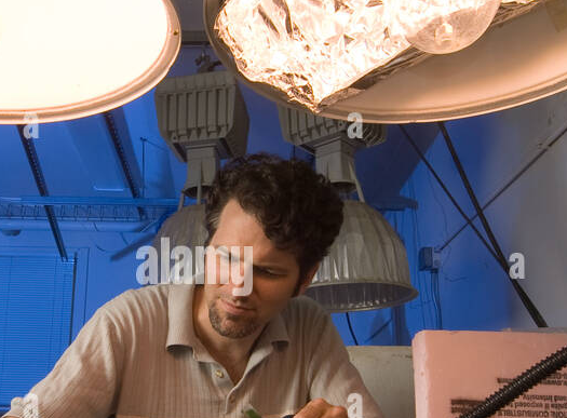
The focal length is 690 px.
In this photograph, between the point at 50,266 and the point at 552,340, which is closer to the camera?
the point at 552,340

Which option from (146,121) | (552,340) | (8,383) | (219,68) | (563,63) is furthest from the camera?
(8,383)

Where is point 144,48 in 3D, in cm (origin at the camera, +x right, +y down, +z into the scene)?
(-17, -19, 86)

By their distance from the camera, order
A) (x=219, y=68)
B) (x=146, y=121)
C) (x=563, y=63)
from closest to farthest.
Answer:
(x=563, y=63), (x=219, y=68), (x=146, y=121)

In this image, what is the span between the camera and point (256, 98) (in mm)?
4584

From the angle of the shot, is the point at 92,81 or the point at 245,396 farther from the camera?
the point at 245,396

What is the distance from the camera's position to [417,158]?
481 cm

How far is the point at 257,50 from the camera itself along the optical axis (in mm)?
1012

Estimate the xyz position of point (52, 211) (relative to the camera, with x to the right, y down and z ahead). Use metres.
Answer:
(-1.97, 0.02, 5.70)

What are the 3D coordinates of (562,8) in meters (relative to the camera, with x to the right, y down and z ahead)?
(0.35, -0.25, 1.00)

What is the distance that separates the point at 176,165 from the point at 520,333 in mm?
4451

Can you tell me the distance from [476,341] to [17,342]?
5.43 metres

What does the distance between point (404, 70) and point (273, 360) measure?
0.99 metres

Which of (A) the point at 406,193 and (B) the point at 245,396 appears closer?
(B) the point at 245,396

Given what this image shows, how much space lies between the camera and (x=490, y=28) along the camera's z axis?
105 centimetres

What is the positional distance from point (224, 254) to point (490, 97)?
86 cm

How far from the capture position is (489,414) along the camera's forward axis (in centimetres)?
125

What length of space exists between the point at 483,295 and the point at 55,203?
3579mm

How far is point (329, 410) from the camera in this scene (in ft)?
4.16

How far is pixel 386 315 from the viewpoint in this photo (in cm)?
555

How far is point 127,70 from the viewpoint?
0.88 meters

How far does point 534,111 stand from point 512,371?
172 centimetres

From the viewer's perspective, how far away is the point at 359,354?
2.35 m
